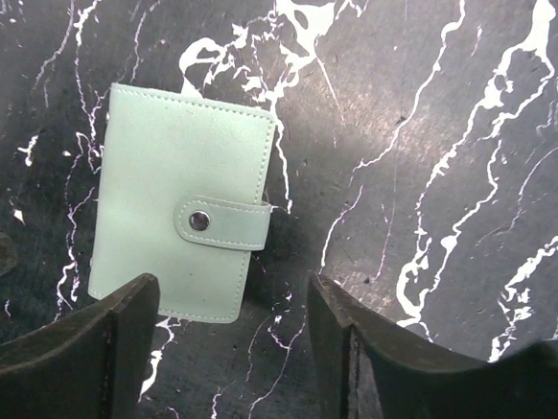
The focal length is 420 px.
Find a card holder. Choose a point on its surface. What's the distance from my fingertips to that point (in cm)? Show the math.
Where the fingertips would meet: at (229, 283), depth: about 14.9 cm
Card holder: at (175, 240), depth: about 19.5 cm
Ahead = object depth - fingertip depth = 19.5 - 14.9 = 4.6 cm
Right of the fingertips: about -2.8 cm
Down from the fingertips: about -1.5 cm
Straight-line distance = sqrt(ahead^2 + right^2 + down^2) = sqrt(4.6^2 + (-2.8)^2 + (-1.5)^2) = 5.6 cm
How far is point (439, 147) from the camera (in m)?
0.194
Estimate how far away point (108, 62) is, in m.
0.197
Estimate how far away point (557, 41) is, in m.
0.181
